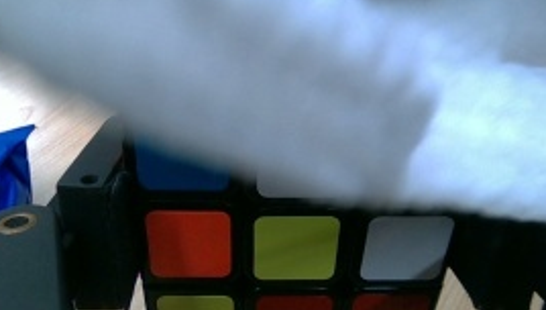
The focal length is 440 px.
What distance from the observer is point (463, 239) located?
0.084m

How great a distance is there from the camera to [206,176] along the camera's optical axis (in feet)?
0.263

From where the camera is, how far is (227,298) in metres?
0.090

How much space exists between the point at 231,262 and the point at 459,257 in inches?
1.69

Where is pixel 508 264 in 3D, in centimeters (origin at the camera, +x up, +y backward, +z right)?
(-1.8, -7.7, 3.9)

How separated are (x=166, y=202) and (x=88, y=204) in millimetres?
15

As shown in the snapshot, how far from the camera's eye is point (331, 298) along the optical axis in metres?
0.091

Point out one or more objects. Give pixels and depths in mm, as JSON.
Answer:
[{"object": "colour cube", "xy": [296, 280], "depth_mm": 88}]

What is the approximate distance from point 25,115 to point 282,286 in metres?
0.225

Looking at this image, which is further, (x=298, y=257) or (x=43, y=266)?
(x=298, y=257)

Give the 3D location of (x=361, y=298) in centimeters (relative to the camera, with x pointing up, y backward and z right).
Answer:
(-2.8, -9.1, 1.7)

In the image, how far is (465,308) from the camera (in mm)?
180

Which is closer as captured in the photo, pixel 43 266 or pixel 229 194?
pixel 43 266

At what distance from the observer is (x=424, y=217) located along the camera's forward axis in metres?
0.083

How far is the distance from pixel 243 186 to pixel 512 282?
0.048 metres

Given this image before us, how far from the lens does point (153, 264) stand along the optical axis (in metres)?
0.086

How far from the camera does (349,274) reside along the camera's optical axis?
0.088 metres

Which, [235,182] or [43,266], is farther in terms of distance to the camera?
[235,182]
